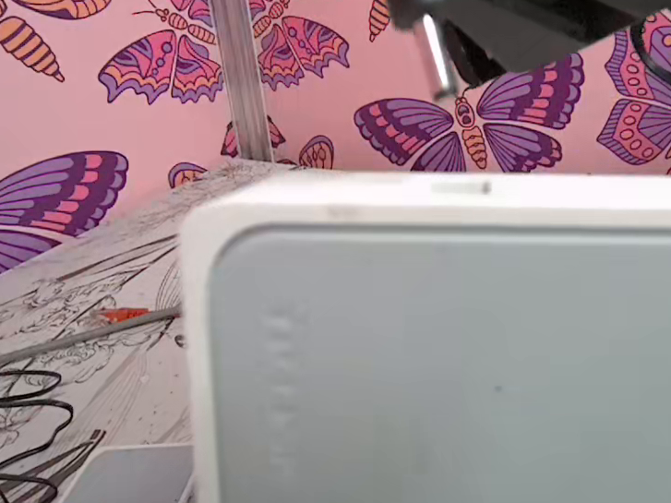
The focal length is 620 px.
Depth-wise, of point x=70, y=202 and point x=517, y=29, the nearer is point x=517, y=29.
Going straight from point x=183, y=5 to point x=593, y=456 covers 88.3 cm.
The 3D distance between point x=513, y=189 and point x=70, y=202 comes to 76.5 cm.
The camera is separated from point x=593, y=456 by 6.5 cm.
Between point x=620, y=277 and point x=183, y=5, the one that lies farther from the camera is point x=183, y=5.
